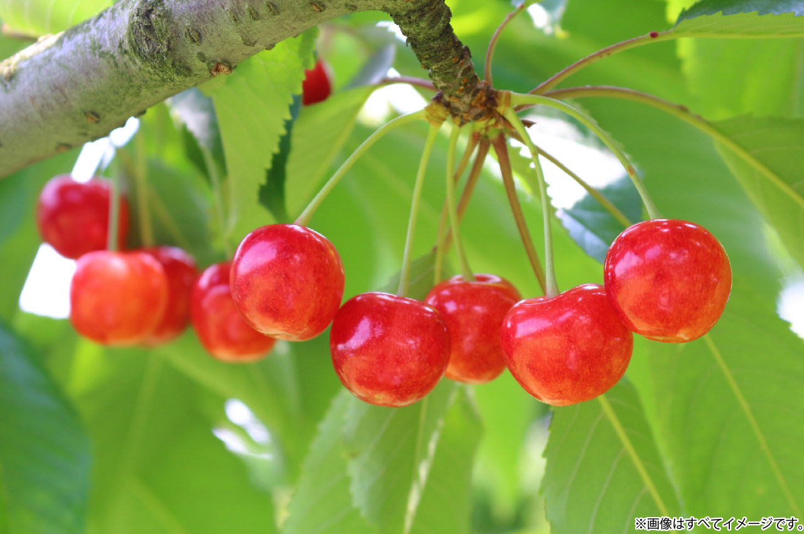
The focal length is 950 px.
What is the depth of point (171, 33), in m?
0.171
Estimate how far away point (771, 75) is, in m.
0.297
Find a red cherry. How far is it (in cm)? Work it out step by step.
Position in the image: (566, 345)
Edges: (503, 347), (632, 343)
Apparent size = √((632 − 503)² + (347 − 343)²) = 129 px
Actual size ≈ 2.2 cm
Depth = focal length × actual size / apparent size = 950 × 2.2 / 129 = 16.2 cm
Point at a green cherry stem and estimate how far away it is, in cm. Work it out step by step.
Position in the image: (545, 204)
Edges: (511, 108), (556, 296)
Apparent size = √((556 − 511)² + (296 − 108)²) = 193 px
Actual size ≈ 3.6 cm
Depth = focal length × actual size / apparent size = 950 × 3.6 / 193 = 17.7 cm
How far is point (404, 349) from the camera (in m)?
0.172
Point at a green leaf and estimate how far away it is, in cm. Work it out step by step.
Position in the image: (256, 122)
Edges: (229, 233), (284, 40)
Apparent size = √((284 − 229)² + (233 − 40)²) = 201 px
Actual size ≈ 4.2 cm
Depth = focal length × actual size / apparent size = 950 × 4.2 / 201 = 19.9 cm
